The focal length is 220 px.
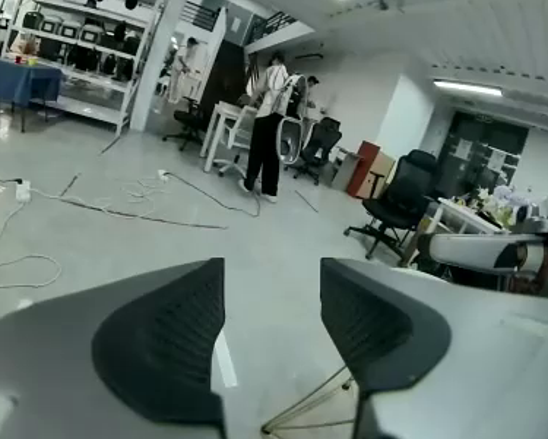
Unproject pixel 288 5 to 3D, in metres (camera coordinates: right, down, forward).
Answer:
(0.225, -3.253, 2.361)

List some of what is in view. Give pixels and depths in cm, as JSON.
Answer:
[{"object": "table", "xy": [469, 217], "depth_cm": 156.2}]

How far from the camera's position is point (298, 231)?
2.033 meters

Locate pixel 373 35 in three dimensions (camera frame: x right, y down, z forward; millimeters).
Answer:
(1733, -2979, 2664)

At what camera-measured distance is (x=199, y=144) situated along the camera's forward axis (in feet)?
10.402

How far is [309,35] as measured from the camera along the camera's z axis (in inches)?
126.64

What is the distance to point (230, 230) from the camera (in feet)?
5.477

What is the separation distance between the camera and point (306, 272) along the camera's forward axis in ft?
5.151

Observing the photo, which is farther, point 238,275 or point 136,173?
point 136,173

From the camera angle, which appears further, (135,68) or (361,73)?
(361,73)

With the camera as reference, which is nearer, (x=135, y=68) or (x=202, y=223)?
(x=202, y=223)

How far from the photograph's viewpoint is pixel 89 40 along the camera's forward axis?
1.584 m

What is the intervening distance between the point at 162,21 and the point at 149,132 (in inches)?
62.53

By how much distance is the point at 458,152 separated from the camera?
4.049 meters

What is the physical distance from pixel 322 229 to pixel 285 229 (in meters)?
0.457

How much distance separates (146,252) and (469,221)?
238.0 centimetres

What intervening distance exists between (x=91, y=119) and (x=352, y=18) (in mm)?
4010

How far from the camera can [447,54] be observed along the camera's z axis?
2.261 meters
